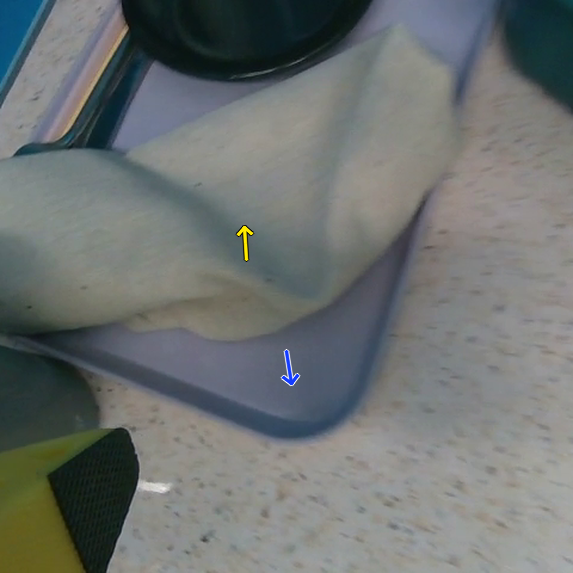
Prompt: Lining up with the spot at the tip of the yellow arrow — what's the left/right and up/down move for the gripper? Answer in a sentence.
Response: Move the gripper 2.0 inches to the left and 0.1 inches up.

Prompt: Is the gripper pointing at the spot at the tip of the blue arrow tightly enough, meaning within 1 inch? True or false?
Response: False

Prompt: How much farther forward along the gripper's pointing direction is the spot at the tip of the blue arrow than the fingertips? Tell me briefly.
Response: It's 3.7 inches.

